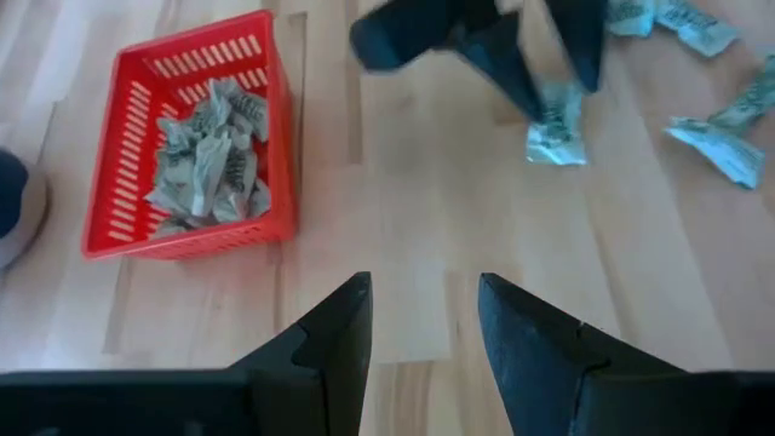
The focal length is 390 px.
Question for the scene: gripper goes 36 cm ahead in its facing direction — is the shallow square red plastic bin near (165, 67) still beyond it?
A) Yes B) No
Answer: B)
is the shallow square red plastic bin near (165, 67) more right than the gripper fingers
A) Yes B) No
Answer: B)
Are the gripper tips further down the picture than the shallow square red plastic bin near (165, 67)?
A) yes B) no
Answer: A)
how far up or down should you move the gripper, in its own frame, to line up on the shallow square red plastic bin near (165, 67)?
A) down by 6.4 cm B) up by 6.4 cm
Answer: B)
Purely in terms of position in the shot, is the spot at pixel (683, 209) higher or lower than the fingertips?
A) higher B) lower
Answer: A)
